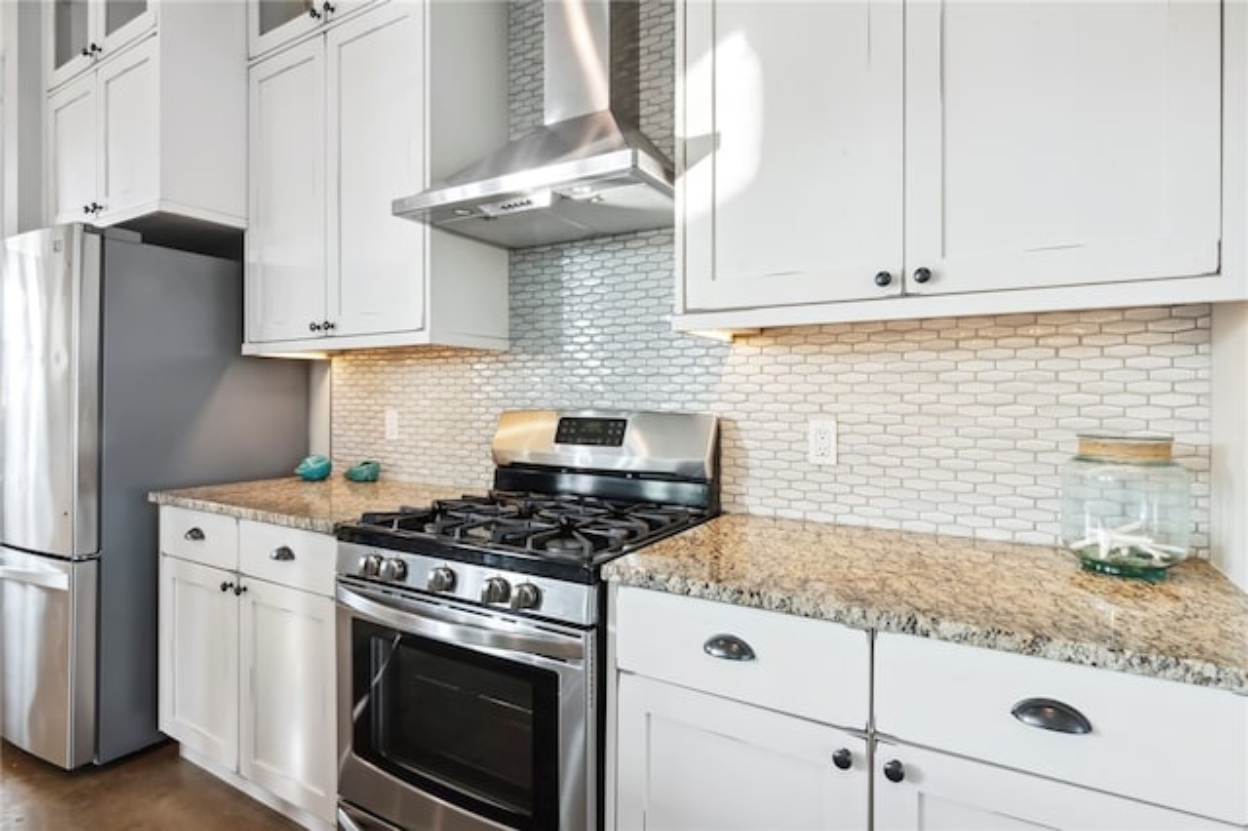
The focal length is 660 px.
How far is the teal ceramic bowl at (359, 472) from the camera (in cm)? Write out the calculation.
Edges: (343, 472), (380, 472)
True span ~ 14.4 cm
Span in the image = 380 - 343 = 37 px
Depth = focal length * true span / span in the image = 660 * 14.4 / 37 = 256.9 cm
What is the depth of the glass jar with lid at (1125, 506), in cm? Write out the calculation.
Edges: (1127, 435), (1127, 577)
True span ~ 26.8 cm
Span in the image = 577 - 435 = 142 px
Depth = focal length * true span / span in the image = 660 * 26.8 / 142 = 124.6 cm
